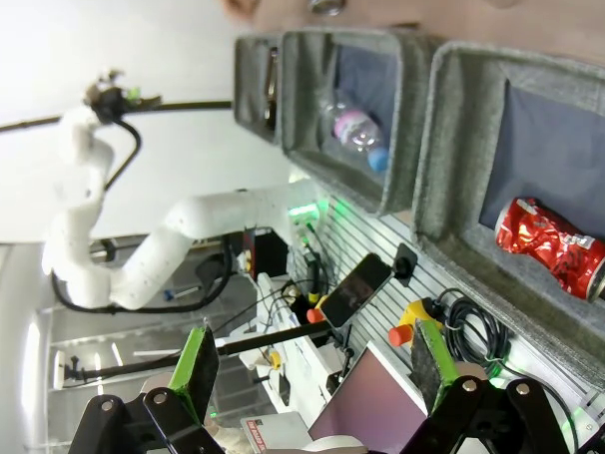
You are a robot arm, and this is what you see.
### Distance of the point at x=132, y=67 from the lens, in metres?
1.168 m or so.

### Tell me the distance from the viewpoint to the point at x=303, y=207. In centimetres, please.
Approximately 99.3 cm.

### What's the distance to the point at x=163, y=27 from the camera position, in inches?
Its depth is about 43.4 in.

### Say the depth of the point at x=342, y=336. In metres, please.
Its depth is about 0.978 m.

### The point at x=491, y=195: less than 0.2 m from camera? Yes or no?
No

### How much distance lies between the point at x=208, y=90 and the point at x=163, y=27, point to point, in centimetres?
Straight line: 32.7 cm.

